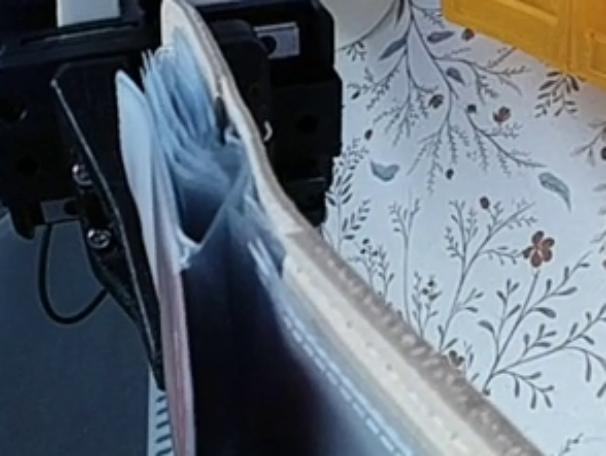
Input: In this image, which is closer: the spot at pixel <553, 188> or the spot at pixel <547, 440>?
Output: the spot at pixel <547, 440>
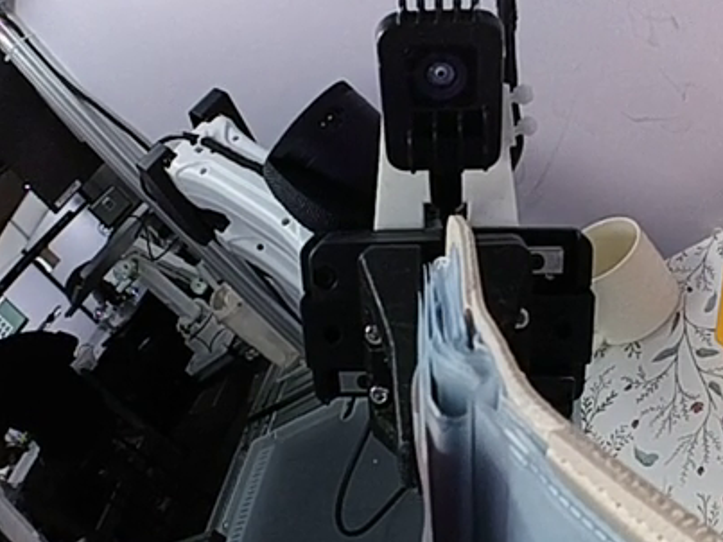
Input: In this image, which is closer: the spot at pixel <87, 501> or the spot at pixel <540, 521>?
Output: the spot at pixel <540, 521>
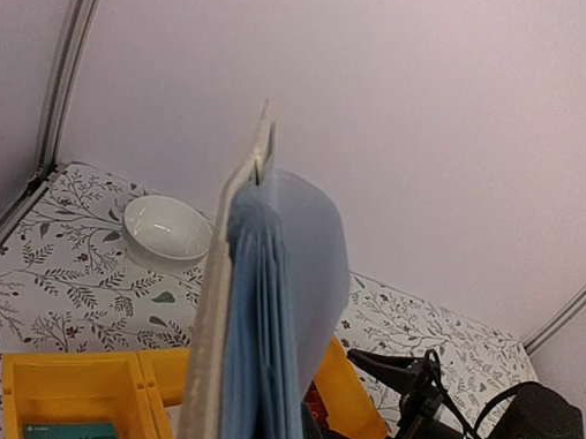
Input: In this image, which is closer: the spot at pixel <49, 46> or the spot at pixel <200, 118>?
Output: the spot at pixel <49, 46>
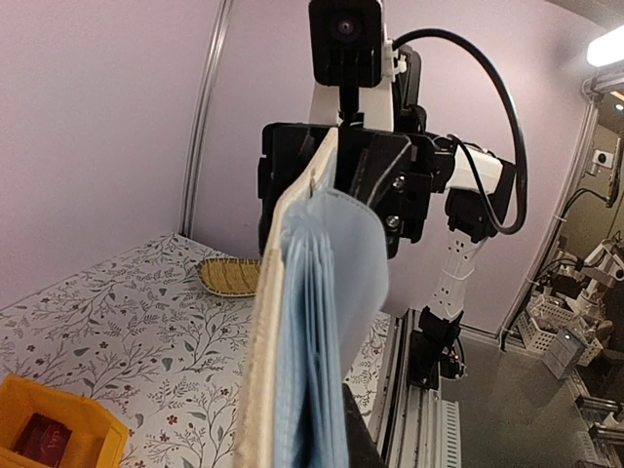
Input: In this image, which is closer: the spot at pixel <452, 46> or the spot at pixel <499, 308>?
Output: the spot at pixel <452, 46>
